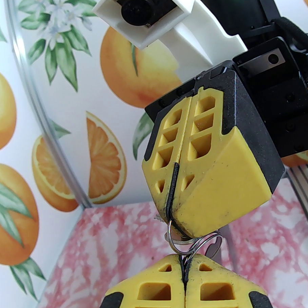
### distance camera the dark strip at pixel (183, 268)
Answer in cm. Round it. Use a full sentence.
The camera depth at the dark strip at pixel (183, 268) is 8 cm.

